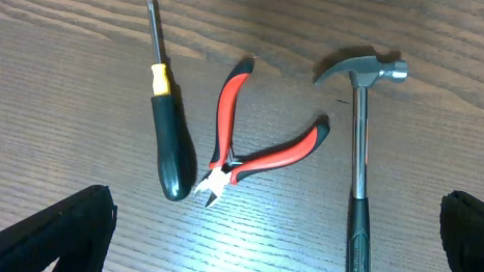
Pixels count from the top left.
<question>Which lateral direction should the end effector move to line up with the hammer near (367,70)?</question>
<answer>right</answer>
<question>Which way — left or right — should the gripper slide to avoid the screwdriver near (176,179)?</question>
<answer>right</answer>
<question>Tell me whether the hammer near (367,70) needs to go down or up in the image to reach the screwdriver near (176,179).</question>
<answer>down</answer>
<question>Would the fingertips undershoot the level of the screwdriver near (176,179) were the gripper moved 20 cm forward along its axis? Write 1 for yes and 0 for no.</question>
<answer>0</answer>
